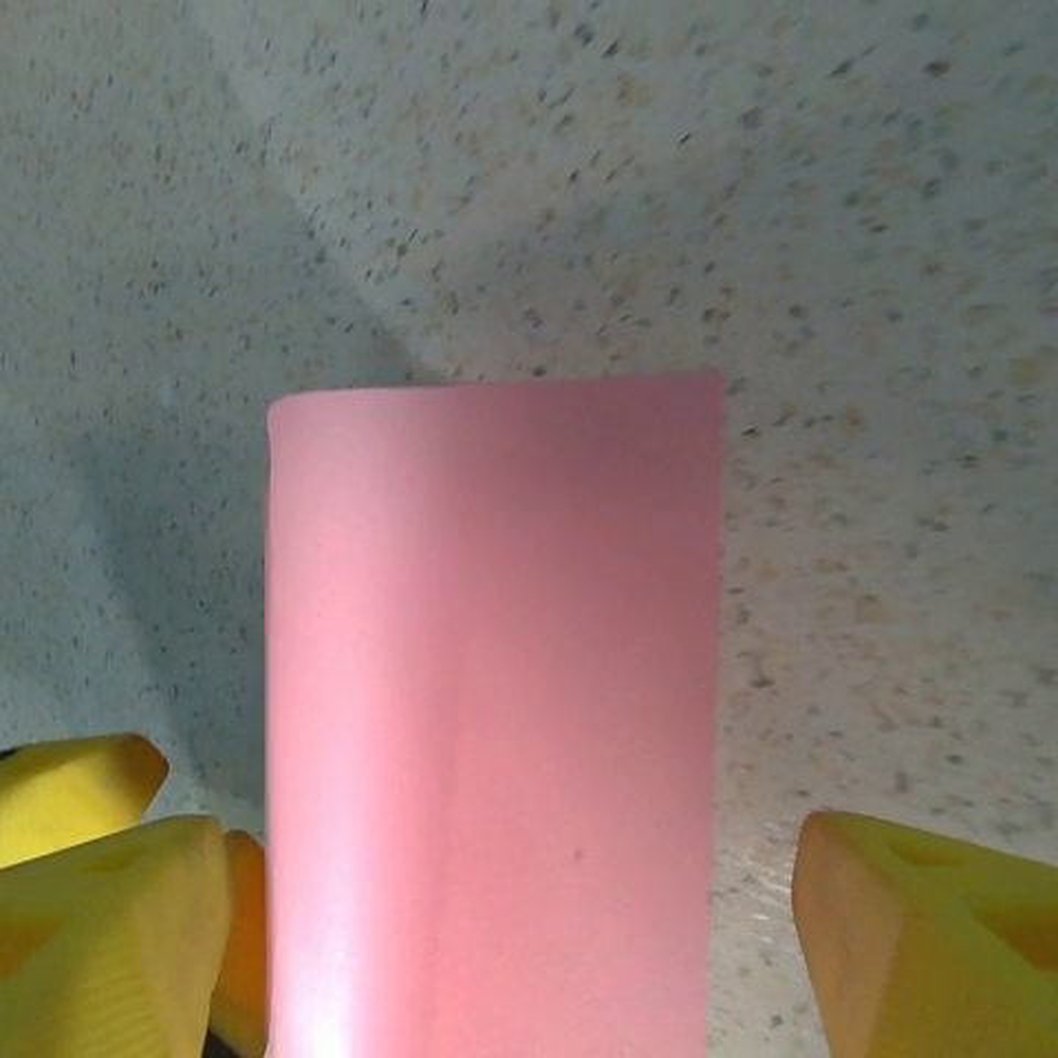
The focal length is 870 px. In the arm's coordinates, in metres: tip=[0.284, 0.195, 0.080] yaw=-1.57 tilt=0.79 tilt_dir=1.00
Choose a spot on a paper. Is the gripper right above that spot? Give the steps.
Paper: pixel (494, 706)
Spot straight below the gripper: (776, 717)
Error right in the image ≈ -0.054 m
Error up in the image ≈ -0.005 m
Image right, in the arm's axes = (cos(yaw), sin(yaw)) = (cos(-1.57), sin(-1.57)) = (0.001, -1.000)
Image up, in the arm's axes = (-sin(yaw), cos(yaw)) = (1.000, 0.001)
Move = error right * image right + error up * image up = -0.054 * (0.001, -1.000) + (-0.005) * (1.000, 0.001) = (-0.005, 0.054) m
New position = tip + move = (0.284, 0.195) + (-0.005, 0.054) = (0.279, 0.249) m
Length of the move = sqrt((-0.005)^2 + 0.054^2) = 0.054 m
Lined up (within 0.02 m)? 0.054 >= 0.02, so no
